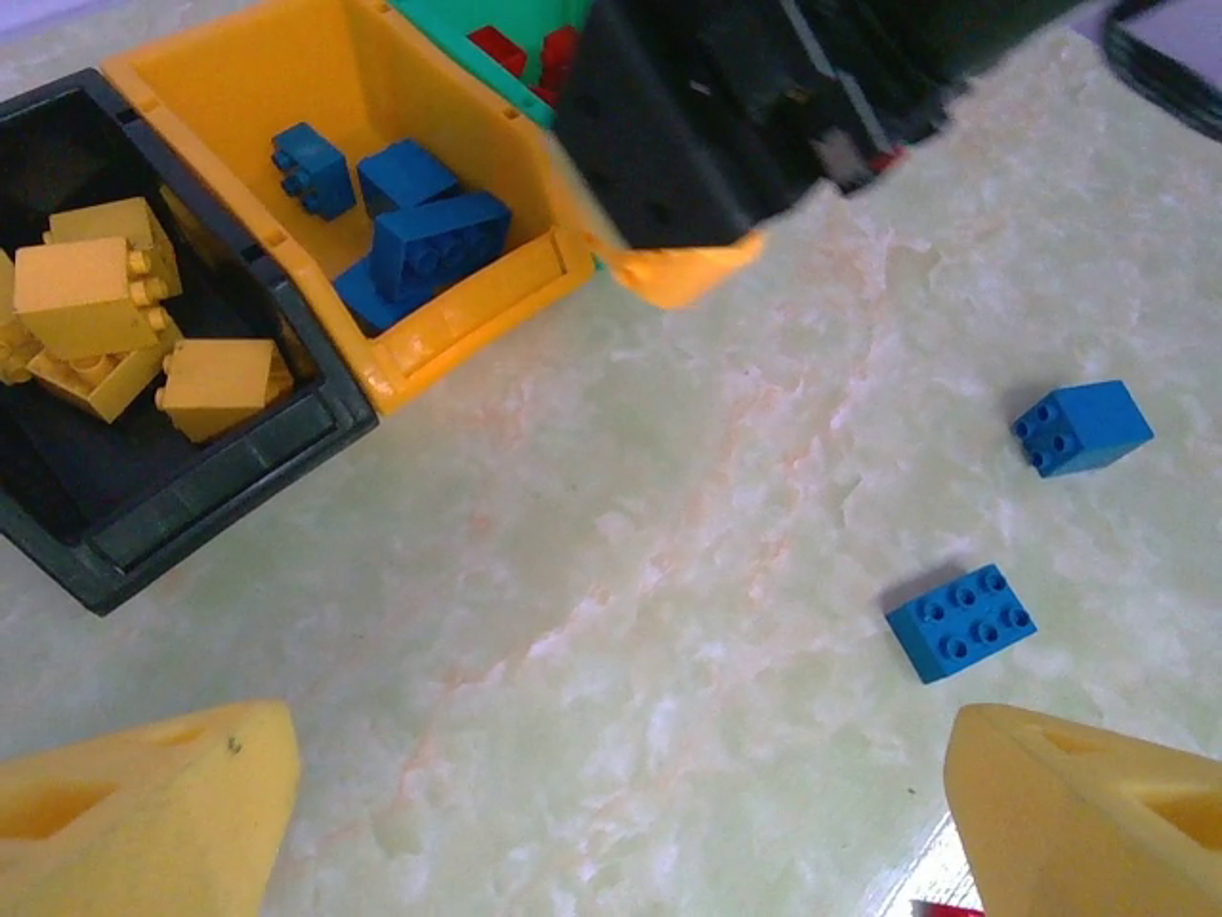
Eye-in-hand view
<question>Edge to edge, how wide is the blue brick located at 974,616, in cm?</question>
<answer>Around 3.1 centimetres.</answer>
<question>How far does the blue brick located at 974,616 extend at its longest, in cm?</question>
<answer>Around 5.1 centimetres.</answer>
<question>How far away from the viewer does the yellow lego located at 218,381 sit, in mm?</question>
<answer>Around 296 millimetres.</answer>
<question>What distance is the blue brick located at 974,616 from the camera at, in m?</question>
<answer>Around 0.303 metres.</answer>
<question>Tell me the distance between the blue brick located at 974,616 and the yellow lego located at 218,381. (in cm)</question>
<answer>Around 31.8 centimetres.</answer>
